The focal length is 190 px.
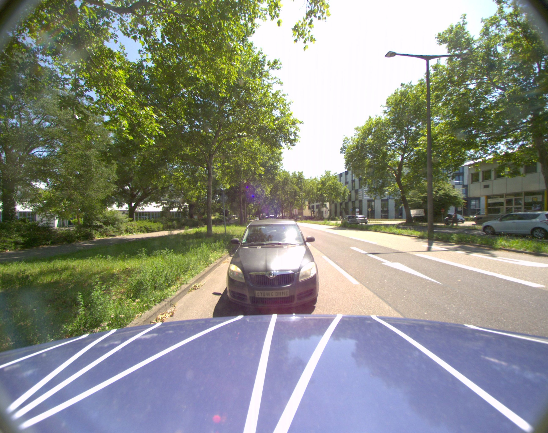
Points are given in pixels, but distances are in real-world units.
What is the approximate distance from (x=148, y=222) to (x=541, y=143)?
31762 millimetres

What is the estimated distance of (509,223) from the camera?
1185cm

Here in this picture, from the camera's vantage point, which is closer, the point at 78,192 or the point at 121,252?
the point at 121,252

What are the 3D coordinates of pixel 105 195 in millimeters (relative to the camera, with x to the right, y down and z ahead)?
(-11983, -1653, 13621)

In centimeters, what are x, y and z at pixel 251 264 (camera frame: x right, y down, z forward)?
(-38, 75, 320)

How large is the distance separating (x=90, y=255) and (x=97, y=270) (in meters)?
2.90

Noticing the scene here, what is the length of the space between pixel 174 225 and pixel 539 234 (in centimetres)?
2981

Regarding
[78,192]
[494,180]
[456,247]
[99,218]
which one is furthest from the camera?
[494,180]

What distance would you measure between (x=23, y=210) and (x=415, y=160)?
3925cm

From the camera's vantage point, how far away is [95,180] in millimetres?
12785

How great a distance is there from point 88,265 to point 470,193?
41.5m

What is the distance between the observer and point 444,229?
1927 centimetres

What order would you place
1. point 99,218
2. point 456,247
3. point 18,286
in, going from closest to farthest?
point 18,286 → point 456,247 → point 99,218

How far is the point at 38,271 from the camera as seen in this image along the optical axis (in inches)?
220

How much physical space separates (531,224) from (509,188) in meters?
19.5

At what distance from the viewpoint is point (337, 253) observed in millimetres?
8436

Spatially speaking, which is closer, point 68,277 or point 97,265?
point 68,277

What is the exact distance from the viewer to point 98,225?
14.0 meters

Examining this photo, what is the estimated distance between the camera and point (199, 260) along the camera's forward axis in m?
6.04

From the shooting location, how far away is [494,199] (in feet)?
84.9

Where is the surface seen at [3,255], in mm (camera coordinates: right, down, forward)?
(-11906, 1607, 8437)

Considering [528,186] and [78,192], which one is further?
[528,186]

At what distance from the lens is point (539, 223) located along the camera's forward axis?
1047 centimetres
